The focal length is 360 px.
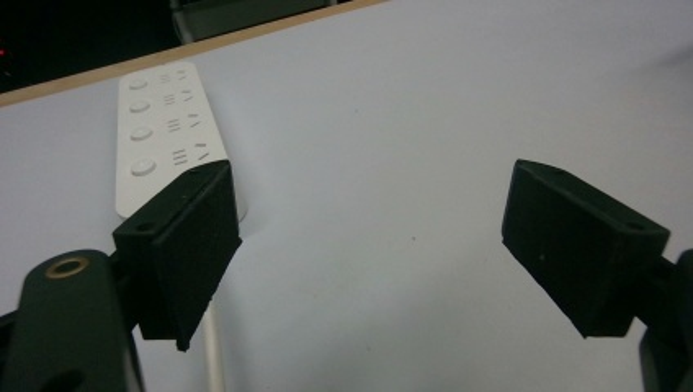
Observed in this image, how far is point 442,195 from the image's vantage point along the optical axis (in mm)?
238

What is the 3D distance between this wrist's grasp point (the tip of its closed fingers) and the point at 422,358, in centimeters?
10.1

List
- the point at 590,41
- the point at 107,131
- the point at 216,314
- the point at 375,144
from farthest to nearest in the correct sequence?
the point at 590,41
the point at 107,131
the point at 375,144
the point at 216,314

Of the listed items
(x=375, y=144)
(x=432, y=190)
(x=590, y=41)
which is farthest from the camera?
(x=590, y=41)

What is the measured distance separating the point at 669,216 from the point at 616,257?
0.201 metres

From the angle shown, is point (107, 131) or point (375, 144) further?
point (107, 131)

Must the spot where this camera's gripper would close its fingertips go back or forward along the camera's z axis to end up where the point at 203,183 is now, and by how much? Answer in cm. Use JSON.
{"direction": "back", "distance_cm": 1.9}

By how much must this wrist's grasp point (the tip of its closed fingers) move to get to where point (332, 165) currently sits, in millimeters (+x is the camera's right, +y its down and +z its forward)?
(-15, -18, 161)

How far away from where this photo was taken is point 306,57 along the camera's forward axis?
41.3 cm

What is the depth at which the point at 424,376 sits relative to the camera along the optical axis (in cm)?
15.7

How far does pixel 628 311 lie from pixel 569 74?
351 millimetres

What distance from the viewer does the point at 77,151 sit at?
0.297 meters

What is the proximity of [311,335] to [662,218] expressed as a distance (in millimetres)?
218

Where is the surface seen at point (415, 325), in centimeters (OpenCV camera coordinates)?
(3.4, 6.4, 17.4)

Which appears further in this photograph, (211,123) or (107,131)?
(107,131)

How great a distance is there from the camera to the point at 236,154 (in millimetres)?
286

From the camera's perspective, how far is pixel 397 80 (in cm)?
36.1

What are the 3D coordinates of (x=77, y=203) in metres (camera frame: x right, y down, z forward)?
(-0.192, 0.005, 0.251)

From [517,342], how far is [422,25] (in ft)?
1.409

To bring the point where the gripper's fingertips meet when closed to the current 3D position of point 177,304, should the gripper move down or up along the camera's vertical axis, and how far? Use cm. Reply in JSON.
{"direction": "down", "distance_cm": 2.7}

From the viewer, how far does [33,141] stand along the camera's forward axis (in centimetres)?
31.2

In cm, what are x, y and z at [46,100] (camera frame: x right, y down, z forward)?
(-31.4, -10.0, 36.8)

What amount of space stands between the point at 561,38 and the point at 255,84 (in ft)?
1.170

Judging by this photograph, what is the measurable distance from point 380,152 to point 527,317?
15.3 centimetres

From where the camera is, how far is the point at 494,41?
418 mm

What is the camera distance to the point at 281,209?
0.783 ft
